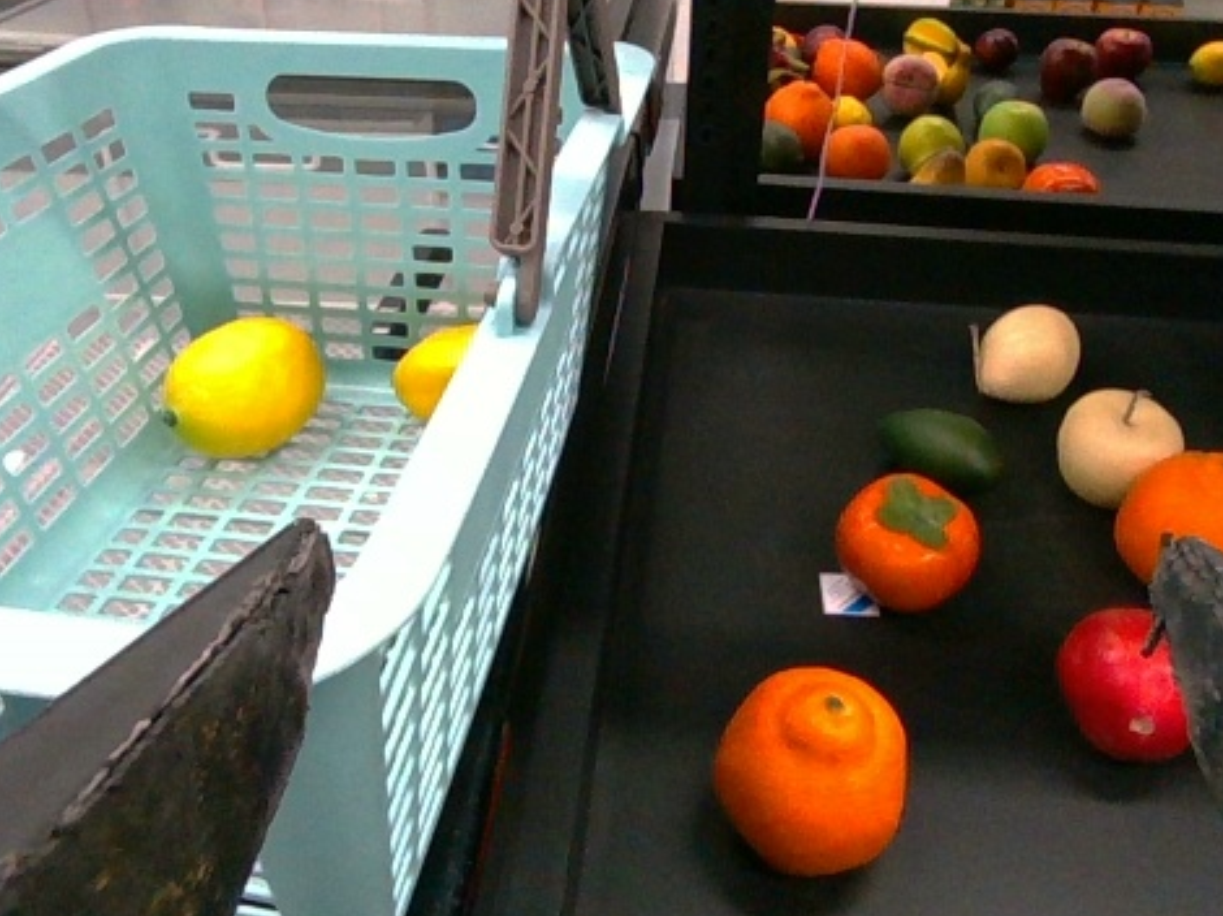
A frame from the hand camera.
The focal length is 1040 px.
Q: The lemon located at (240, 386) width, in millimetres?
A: Around 76 millimetres, I'd say.
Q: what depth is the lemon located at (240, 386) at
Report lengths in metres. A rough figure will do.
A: Looks like 0.49 metres.
